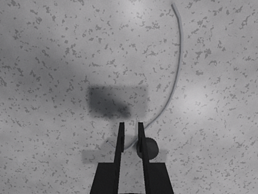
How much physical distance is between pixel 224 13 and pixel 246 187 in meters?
0.287

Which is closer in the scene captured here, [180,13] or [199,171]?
[180,13]

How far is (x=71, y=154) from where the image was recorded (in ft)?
0.701

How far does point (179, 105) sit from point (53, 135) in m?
0.188

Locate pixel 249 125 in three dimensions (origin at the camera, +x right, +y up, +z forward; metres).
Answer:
(0.178, -0.042, 0.202)

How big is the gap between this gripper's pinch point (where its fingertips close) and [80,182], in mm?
148

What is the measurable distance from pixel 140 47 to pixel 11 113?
19.6 cm

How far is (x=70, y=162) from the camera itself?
21.9 cm

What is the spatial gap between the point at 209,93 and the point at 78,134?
0.193m

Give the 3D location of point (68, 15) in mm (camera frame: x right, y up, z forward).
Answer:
(-68, 90, 152)

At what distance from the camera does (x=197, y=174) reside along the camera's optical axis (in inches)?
9.09

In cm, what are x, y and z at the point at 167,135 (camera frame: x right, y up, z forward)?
(5.8, -5.9, 20.6)

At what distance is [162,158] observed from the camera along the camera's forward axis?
0.719 feet

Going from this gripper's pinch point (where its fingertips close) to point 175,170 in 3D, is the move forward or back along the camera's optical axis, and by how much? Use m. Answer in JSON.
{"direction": "forward", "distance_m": 0.056}

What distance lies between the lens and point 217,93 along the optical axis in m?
0.185

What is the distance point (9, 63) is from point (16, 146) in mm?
124

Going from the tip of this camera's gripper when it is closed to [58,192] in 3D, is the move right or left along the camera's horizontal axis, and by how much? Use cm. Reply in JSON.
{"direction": "left", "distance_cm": 12.6}

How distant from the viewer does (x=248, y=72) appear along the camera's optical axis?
17.6 cm

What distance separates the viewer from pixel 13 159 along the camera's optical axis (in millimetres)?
215

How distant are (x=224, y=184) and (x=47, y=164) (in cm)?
30.3

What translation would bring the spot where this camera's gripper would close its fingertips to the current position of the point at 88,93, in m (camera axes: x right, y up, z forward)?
(-0.056, 0.044, 0.010)

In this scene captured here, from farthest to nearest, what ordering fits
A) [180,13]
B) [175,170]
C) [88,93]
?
1. [175,170]
2. [88,93]
3. [180,13]

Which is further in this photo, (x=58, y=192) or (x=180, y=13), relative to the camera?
(x=58, y=192)

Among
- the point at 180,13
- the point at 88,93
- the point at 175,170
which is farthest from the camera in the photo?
the point at 175,170

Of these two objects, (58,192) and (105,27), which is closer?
(105,27)

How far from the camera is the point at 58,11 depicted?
0.495 feet

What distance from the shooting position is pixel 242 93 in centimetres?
18.5
